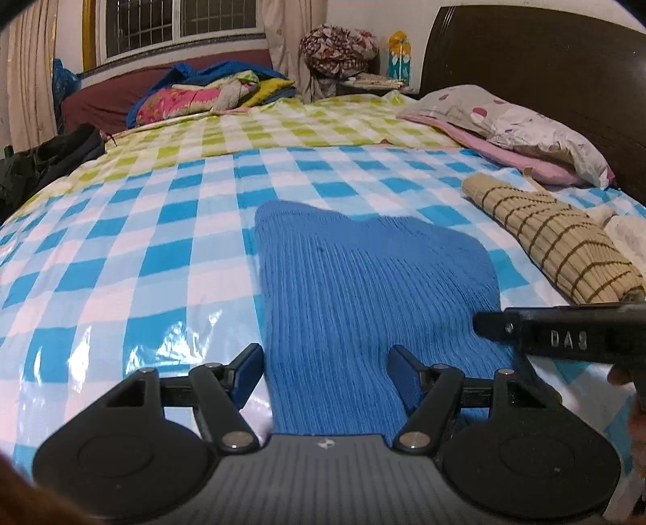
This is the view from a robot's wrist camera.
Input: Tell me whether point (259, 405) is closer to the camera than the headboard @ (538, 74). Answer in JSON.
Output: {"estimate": true}
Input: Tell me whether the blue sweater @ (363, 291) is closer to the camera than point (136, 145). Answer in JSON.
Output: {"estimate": true}
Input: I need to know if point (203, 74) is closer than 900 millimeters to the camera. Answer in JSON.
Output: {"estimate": false}
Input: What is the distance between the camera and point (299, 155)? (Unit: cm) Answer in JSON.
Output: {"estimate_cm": 55.3}
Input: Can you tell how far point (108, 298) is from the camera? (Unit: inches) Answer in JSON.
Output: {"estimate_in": 9.2}
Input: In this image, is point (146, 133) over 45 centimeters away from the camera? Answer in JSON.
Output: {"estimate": true}
